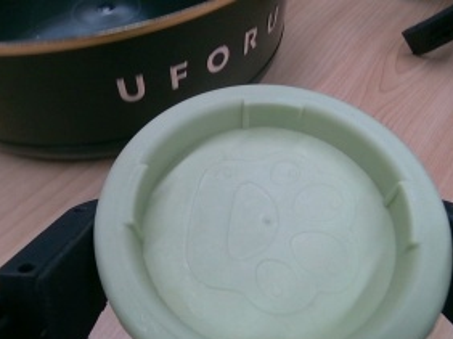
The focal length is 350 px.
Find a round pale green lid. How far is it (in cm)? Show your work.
Location: (273, 245)
Edges: (95, 235), (448, 235)
Span in pixels = 448 - 95 = 353 px
Physical span: about 7.6 cm
Distance from the camera = focal length * physical span / span in pixels = 350 * 7.6 / 353 = 7.5 cm
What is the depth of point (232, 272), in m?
0.078
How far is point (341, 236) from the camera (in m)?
0.082
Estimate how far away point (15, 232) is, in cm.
19.6
